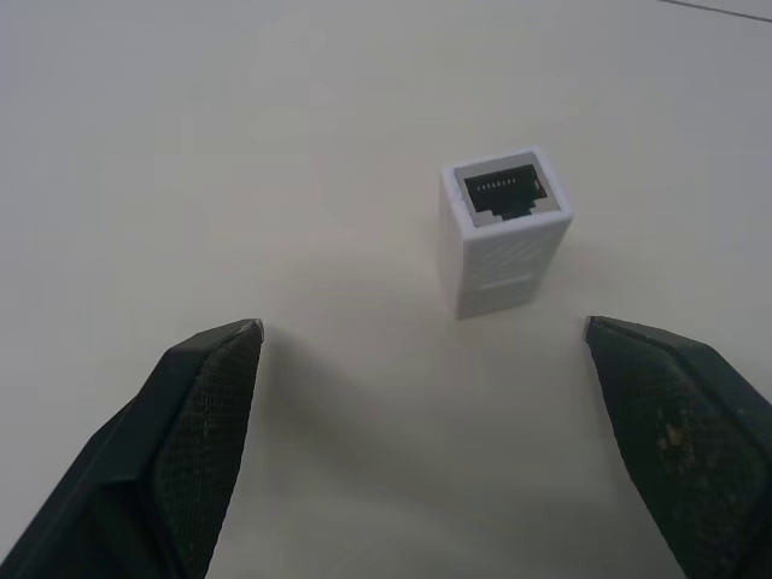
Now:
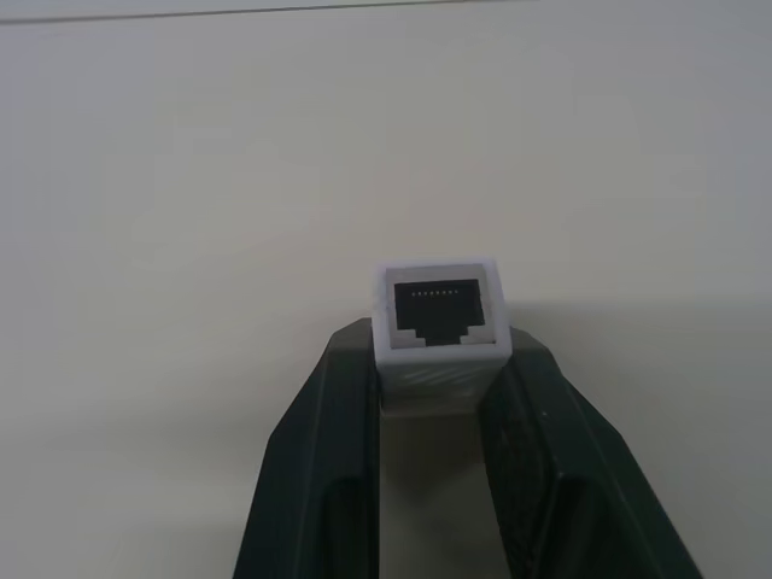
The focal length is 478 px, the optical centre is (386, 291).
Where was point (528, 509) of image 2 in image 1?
on the gripper
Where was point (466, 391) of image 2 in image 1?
on the gripper
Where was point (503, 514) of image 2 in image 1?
on the gripper
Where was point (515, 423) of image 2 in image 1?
on the gripper
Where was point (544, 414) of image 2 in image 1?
on the gripper
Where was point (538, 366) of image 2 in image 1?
on the gripper
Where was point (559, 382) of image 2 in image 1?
on the gripper
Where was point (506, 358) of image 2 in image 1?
on the gripper
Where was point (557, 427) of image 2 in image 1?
on the gripper
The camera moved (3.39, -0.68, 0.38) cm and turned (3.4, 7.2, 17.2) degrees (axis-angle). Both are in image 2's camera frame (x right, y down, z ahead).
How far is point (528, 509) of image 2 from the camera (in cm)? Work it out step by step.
In image 1: it moves with the camera, so can't triangulate
Depth by eye ≈ 6.4 cm
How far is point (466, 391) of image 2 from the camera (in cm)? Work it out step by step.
In image 1: it moves with the camera, so can't triangulate
Depth by eye ≈ 8.1 cm
